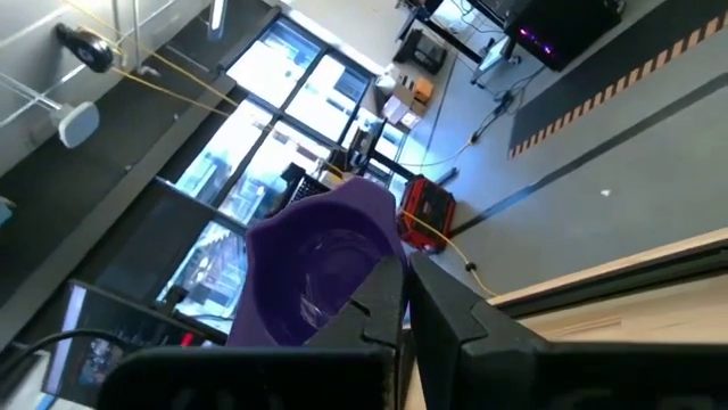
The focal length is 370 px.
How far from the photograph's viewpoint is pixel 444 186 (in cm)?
322.0

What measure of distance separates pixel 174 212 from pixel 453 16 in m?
3.213

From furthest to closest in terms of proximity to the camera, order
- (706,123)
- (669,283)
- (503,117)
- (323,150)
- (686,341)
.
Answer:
(323,150), (503,117), (706,123), (669,283), (686,341)

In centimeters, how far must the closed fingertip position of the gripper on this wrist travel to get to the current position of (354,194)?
3.0

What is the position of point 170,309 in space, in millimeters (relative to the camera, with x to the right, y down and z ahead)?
(-616, 316, 1121)

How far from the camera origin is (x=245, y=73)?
413.1 cm

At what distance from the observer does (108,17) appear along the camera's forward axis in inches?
120.87

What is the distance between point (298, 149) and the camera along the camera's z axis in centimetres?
405.8

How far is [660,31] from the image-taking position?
6.149 feet

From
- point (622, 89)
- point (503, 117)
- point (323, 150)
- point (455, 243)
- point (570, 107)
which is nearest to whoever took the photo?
point (622, 89)

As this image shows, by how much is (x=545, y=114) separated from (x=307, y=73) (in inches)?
116.36

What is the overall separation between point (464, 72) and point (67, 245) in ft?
13.457

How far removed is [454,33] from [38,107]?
11.964 ft

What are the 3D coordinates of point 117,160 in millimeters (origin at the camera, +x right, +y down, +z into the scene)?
(-2227, -399, 3213)

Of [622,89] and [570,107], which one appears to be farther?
[570,107]

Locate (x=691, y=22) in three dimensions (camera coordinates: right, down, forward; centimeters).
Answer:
(150.4, -86.3, 173.0)

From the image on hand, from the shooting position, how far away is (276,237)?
12.2cm

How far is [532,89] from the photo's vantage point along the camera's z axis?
2737mm

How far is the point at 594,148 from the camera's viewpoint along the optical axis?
1.844 meters

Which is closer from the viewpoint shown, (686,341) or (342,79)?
(686,341)

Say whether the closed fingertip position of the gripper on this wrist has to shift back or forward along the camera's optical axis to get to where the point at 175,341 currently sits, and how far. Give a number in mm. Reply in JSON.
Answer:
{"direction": "forward", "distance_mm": 787}

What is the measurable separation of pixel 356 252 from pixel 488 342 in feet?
0.222

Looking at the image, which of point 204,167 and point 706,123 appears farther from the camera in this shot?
point 204,167

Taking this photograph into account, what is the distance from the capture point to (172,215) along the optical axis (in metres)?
3.286

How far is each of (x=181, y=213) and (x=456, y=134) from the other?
104.12 inches

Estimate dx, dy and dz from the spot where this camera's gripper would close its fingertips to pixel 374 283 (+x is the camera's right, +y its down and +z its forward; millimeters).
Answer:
(-10, -1, -26)

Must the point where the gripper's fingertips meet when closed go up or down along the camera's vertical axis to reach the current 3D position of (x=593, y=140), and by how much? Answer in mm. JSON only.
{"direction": "up", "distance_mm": 351}
